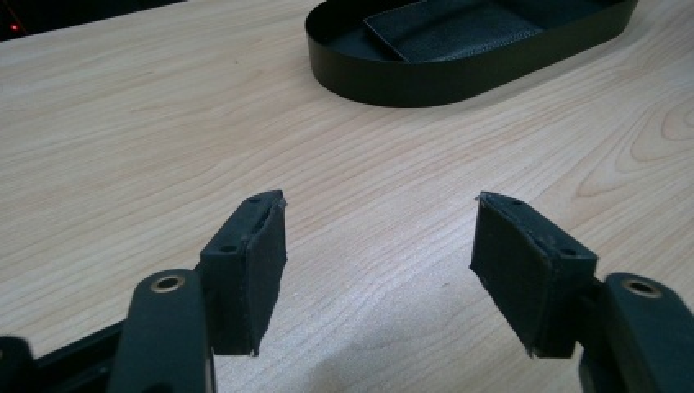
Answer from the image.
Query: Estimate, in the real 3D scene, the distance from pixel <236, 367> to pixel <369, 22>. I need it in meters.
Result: Straight line: 0.27 meters.
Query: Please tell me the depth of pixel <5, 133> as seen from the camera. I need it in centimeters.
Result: Somewhere near 24 centimeters.
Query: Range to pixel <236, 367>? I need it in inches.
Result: About 5 inches from the camera.
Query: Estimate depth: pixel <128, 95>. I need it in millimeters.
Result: The camera is 263 millimeters from pixel <128, 95>.
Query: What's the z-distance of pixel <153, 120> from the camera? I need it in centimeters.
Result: 24 centimeters.
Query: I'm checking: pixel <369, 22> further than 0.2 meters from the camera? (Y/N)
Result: Y
